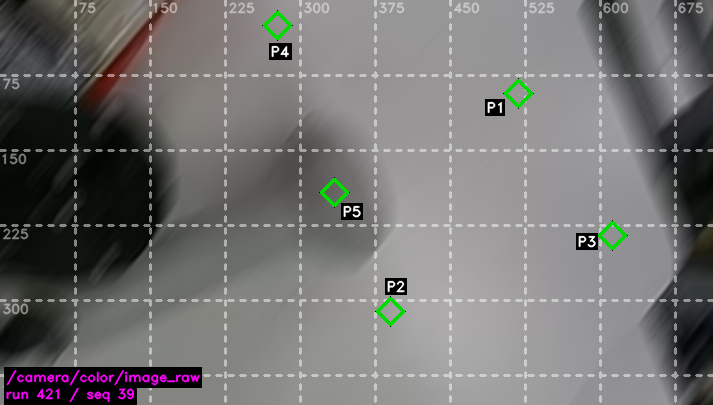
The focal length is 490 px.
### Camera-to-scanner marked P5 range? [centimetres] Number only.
18.3

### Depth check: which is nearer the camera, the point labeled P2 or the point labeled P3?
point labeled P2

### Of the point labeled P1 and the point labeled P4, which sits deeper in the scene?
point labeled P1

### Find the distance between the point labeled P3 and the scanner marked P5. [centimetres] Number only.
32.8

